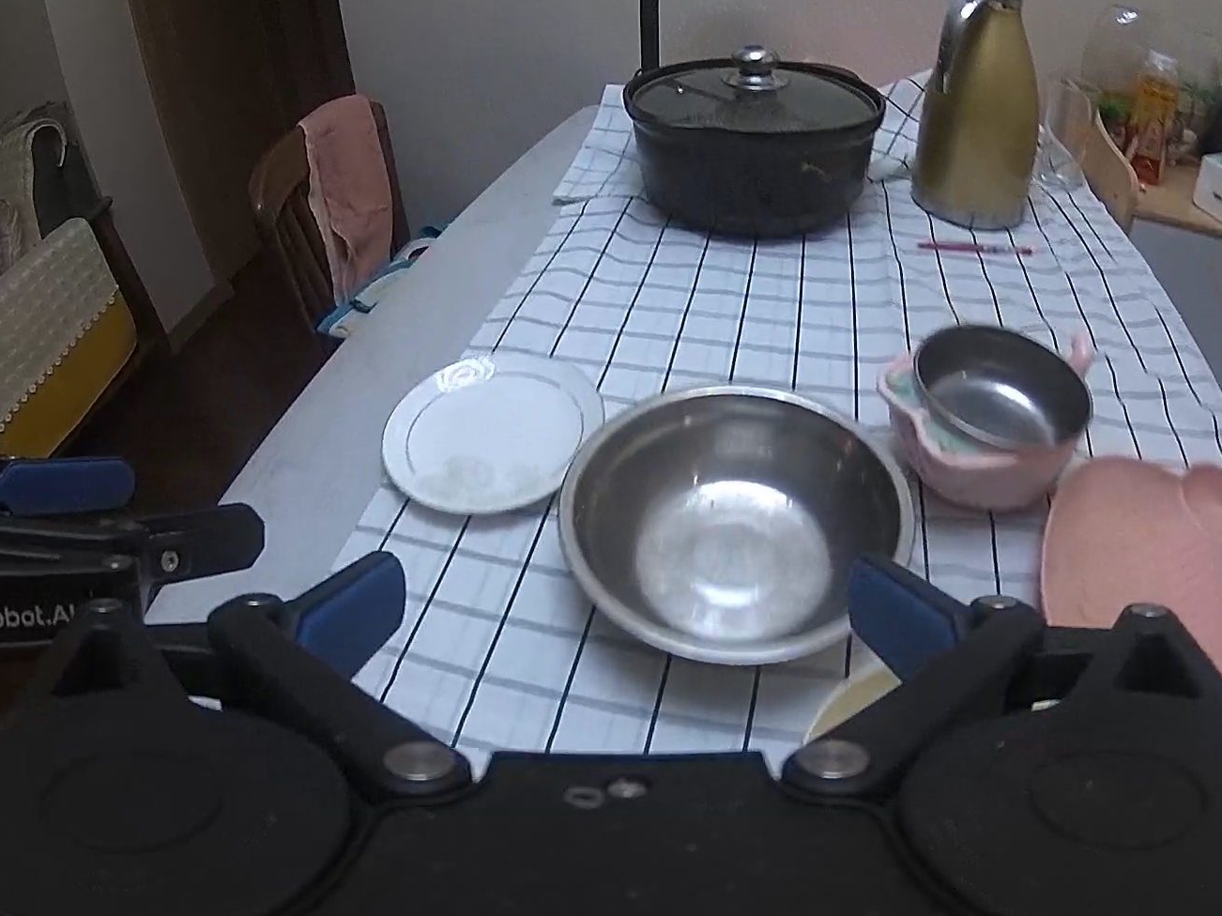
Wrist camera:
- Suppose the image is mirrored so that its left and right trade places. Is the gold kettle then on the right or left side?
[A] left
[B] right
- A
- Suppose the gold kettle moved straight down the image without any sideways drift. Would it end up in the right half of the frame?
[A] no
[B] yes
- B
